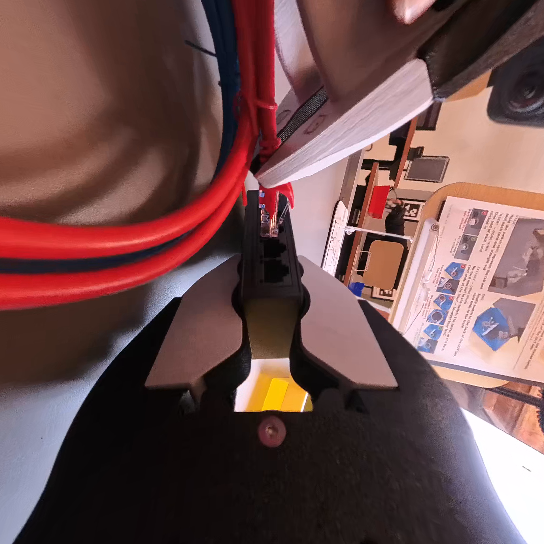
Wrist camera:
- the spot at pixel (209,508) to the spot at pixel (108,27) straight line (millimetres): 120
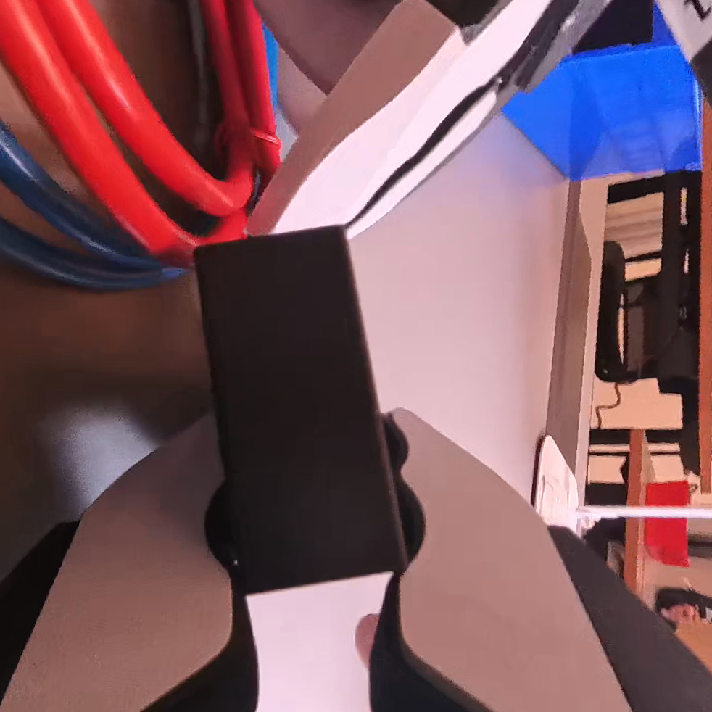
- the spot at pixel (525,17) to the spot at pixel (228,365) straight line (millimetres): 110
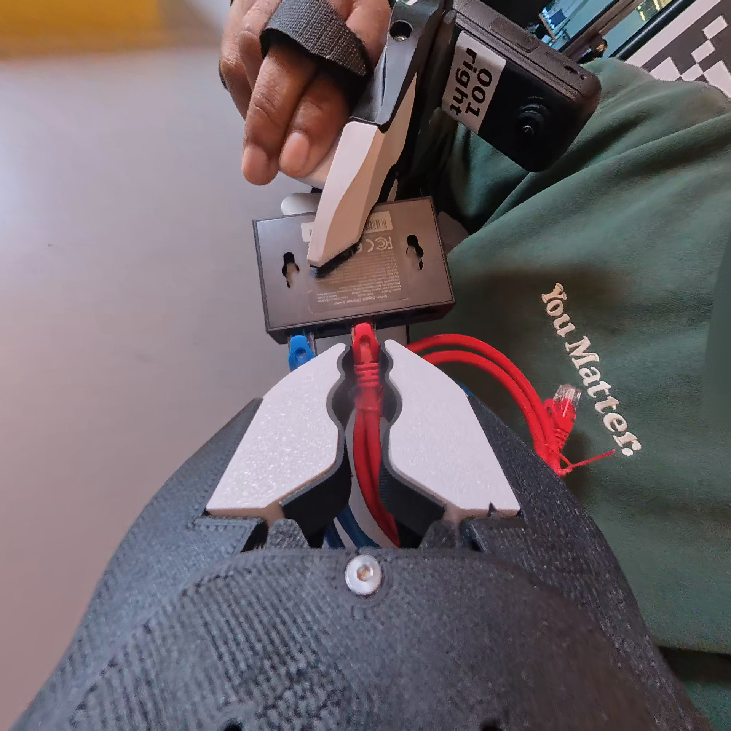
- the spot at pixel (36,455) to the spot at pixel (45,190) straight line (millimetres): 153
